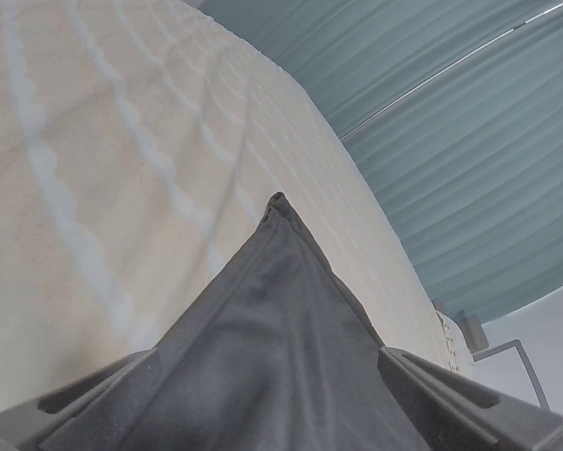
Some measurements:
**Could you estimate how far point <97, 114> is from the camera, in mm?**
About 129 mm

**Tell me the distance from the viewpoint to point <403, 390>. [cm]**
About 7.0 cm

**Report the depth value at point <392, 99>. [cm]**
About 129.0 cm

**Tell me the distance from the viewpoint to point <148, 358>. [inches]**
About 3.1 in

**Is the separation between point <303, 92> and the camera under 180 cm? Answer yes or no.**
Yes

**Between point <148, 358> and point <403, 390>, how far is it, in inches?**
About 3.9 in

